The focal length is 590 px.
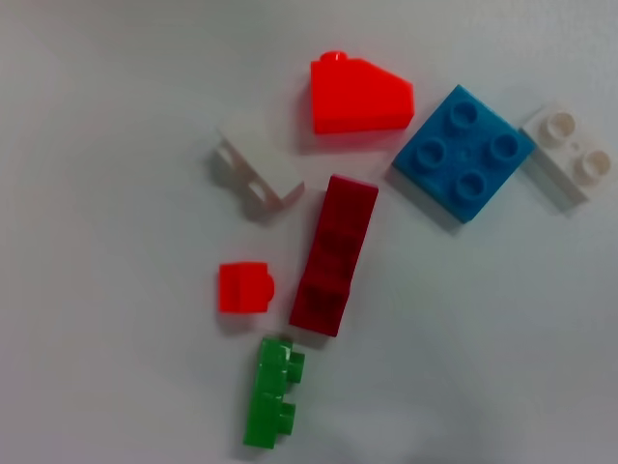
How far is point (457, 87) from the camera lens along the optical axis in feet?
0.618

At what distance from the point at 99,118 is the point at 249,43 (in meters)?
0.056

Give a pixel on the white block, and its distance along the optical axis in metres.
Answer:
(256,174), 0.182 metres

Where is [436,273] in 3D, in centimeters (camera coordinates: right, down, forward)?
(4.3, 1.2, 19.1)

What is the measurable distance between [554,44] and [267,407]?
0.488 feet

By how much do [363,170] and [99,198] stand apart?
3.46 inches

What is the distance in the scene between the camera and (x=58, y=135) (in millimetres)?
198

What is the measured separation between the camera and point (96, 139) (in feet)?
0.649

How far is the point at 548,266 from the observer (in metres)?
0.190

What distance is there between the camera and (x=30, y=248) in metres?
0.195

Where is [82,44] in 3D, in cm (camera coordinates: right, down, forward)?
(-7.4, -6.4, 20.0)

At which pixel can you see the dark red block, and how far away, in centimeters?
(335, 256), 18.5 centimeters

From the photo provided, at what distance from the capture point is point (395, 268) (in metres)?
0.191

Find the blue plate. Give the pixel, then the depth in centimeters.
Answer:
[462, 152], 18.6 centimeters

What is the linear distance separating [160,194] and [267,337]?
0.060 m

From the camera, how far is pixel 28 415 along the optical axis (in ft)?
0.625

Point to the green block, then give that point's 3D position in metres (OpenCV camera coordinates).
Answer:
[271,391], at (-0.009, 0.046, 0.176)

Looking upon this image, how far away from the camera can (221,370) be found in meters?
0.190
